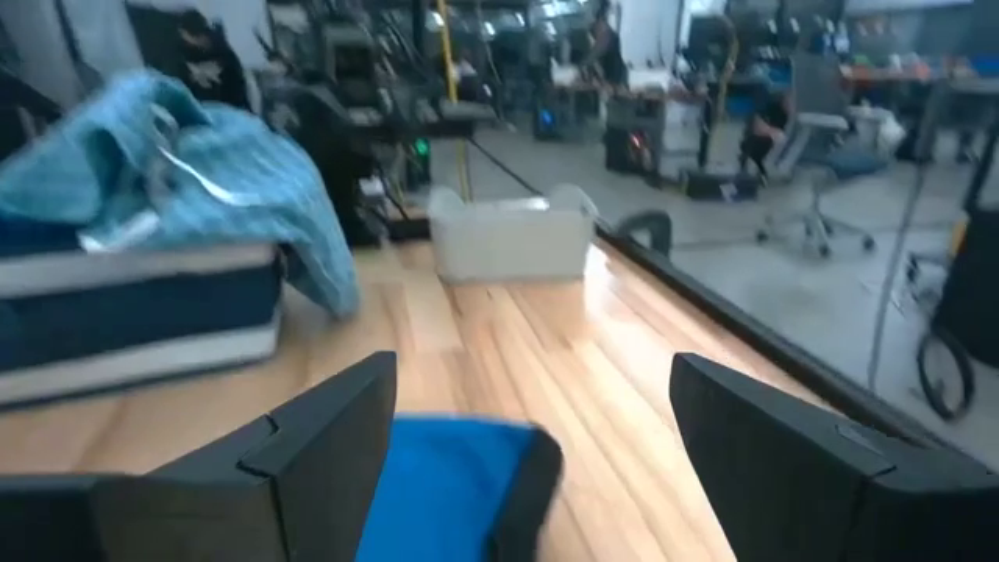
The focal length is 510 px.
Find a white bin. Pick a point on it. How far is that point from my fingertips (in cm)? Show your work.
Where the fingertips would meet: at (544, 371), depth ~ 10.9 cm
White bin: at (515, 239), depth ~ 57.2 cm
Forward = object depth - fingertip depth = 57.2 - 10.9 = 46.3 cm
Right of the fingertips ~ 1.2 cm
Down from the fingertips ~ -7.0 cm
Straight-line distance = sqrt(forward**2 + right**2 + down**2) = sqrt(46.3**2 + 1.2**2 + (-7.0)**2) = 46.8 cm
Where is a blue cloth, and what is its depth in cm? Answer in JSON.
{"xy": [64, 188], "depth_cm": 31.5}
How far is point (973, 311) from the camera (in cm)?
187.9
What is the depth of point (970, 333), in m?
1.89
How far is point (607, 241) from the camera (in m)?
0.72
